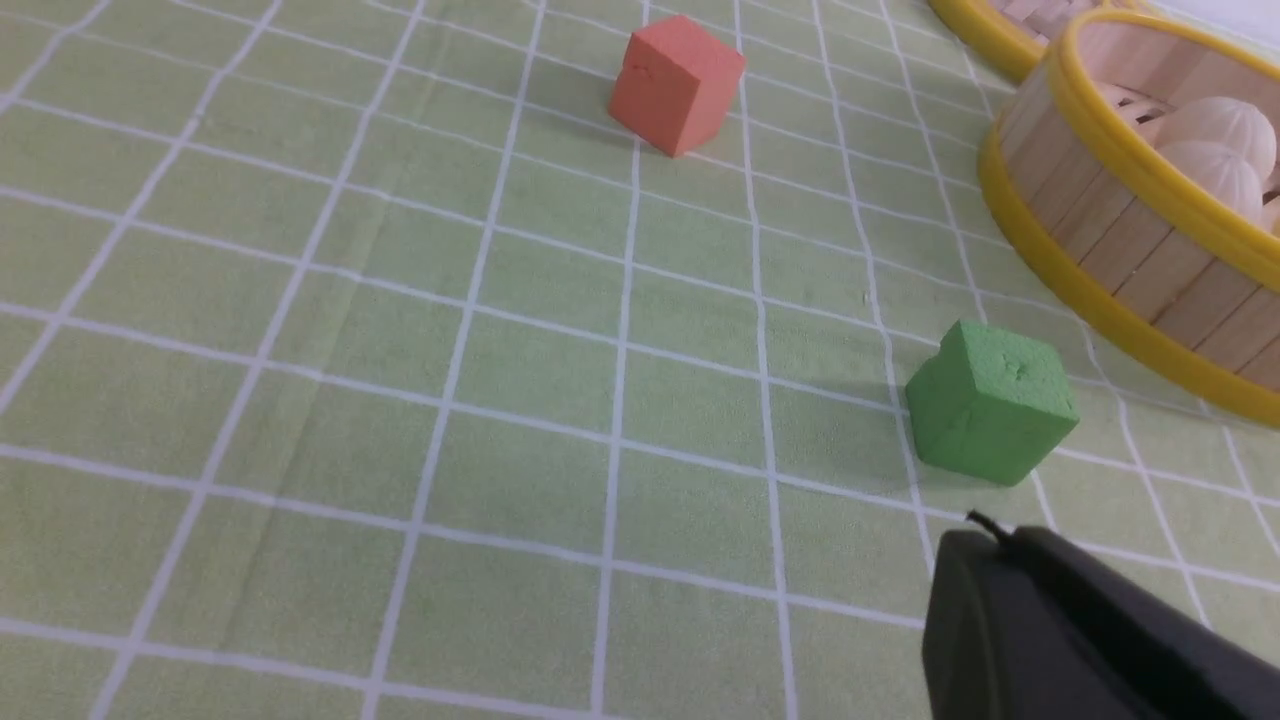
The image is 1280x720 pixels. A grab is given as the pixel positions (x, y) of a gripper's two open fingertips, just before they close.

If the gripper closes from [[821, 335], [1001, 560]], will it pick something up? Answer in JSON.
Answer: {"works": false, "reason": "slips"}

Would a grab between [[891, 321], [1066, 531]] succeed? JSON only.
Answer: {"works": true}

